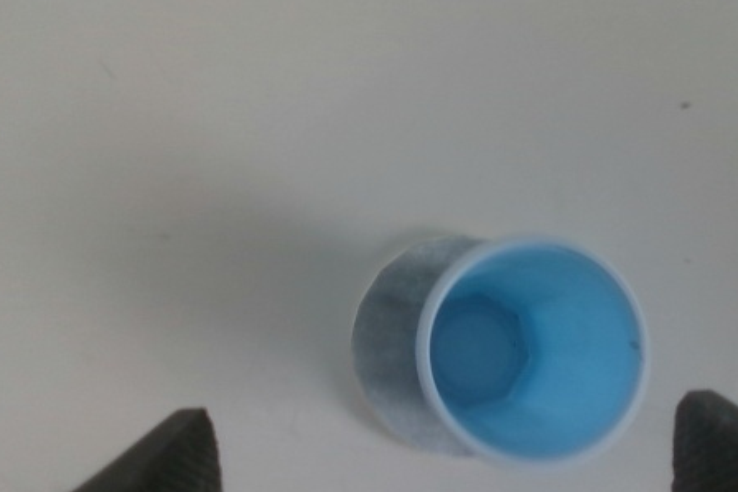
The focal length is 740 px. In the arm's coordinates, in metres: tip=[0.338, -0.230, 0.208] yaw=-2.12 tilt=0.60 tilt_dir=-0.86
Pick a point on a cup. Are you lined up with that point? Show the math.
Cup: at (534, 351)
Going straight down, the gripper lands at: (355, 432)
Error right in the picture ≈ 0.067 m
Error up in the picture ≈ 0.028 m
Picture right, in the arm's axes = (cos(yaw), sin(yaw)) = (cos(-2.12), sin(-2.12)) = (-0.522, -0.853)
Picture up, in the arm's axes = (-sin(yaw), cos(yaw)) = (0.853, -0.522)
Move = error right × picture right + error up × picture up = 0.067 × (-0.522, -0.853) + 0.028 × (0.853, -0.522) = (-0.011, -0.072) m
Goal = tip + move = (0.338, -0.230) + (-0.011, -0.072) = (0.327, -0.302) m
Distance to move = √((-0.011)² + (-0.072)²) = 0.073 m
Lined up (within 0.02 m)? 0.073 ≥ 0.02, so no
